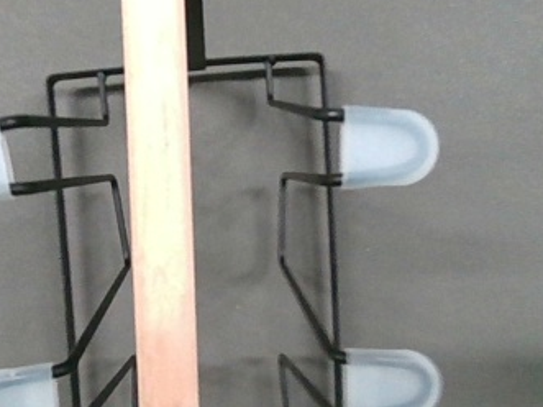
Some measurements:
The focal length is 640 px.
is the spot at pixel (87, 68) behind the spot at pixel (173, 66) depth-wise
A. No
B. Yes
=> B
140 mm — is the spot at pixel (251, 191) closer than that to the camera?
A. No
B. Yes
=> A
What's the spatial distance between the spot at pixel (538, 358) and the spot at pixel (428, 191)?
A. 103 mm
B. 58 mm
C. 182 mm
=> A
